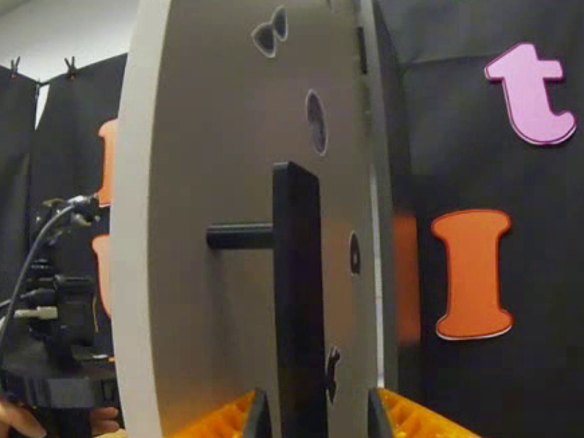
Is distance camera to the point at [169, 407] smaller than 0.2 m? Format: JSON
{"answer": true}
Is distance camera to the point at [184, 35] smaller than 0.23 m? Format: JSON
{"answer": true}
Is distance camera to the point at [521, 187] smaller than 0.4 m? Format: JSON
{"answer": false}
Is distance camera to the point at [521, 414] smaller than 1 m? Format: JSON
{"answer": true}
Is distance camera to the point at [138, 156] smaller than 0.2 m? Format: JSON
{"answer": true}
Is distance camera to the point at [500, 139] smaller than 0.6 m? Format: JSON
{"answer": false}
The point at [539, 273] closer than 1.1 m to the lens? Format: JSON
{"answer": true}
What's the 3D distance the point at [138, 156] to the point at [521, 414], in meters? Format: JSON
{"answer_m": 0.851}
